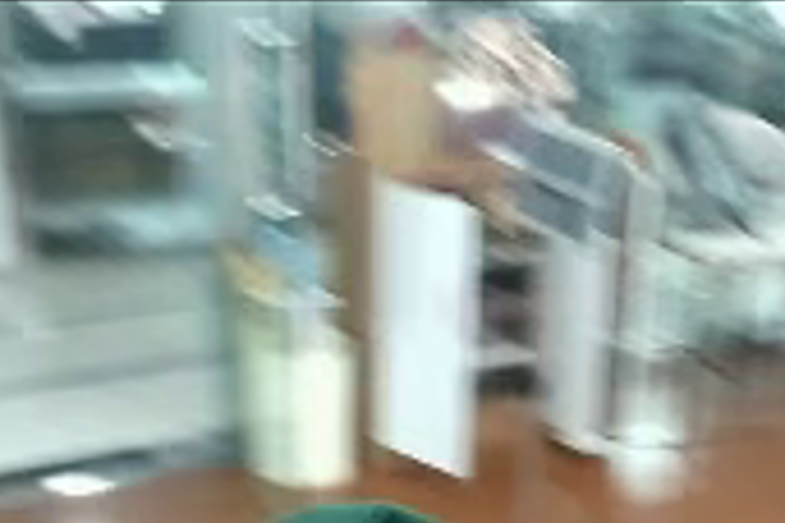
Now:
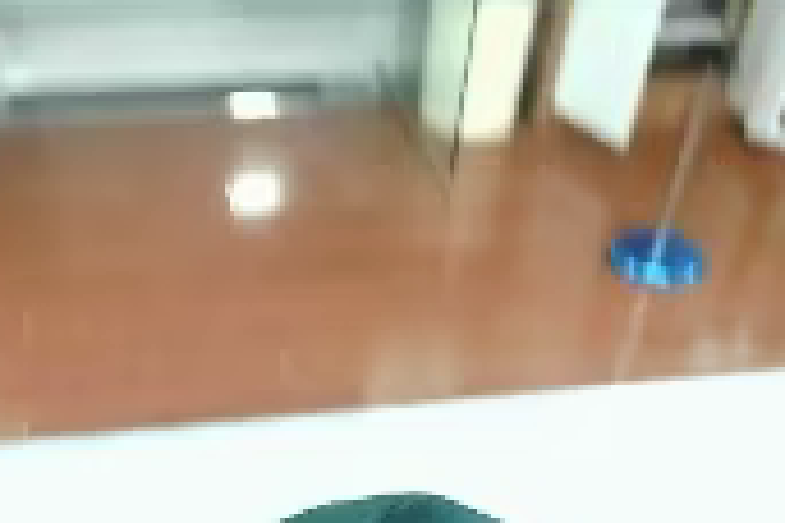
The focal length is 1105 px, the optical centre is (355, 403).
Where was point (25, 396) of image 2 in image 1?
out of view
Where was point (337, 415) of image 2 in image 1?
out of view
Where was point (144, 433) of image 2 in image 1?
out of view
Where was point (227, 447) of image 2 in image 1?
out of view
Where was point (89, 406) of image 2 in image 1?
out of view
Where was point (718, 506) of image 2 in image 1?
out of view
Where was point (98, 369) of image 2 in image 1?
out of view
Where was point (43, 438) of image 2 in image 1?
out of view
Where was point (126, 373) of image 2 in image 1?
out of view
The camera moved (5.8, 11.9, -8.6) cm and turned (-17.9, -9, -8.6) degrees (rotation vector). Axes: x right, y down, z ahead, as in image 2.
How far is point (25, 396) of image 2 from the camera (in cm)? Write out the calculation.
In image 1: out of view, so can't triangulate
Depth: about 106.1 cm
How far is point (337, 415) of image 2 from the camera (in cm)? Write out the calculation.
In image 1: out of view, so can't triangulate
Depth: about 106.6 cm
